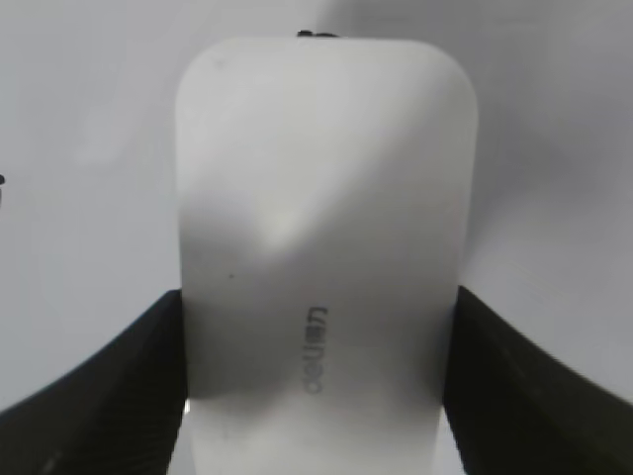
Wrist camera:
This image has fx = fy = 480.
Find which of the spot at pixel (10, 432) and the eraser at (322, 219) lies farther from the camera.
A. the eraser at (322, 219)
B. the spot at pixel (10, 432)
A
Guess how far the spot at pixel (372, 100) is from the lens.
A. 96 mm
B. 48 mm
A
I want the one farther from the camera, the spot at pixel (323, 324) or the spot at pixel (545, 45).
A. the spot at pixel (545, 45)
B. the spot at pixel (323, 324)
A
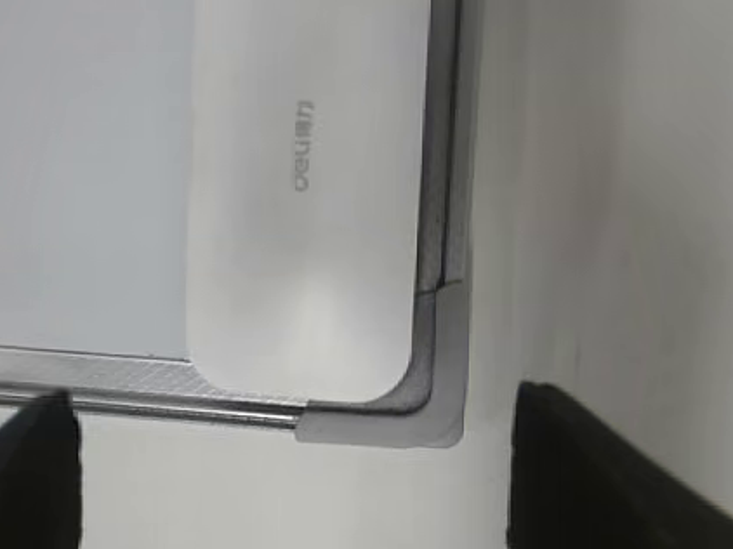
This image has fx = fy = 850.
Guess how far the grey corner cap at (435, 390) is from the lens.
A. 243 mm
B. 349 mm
A
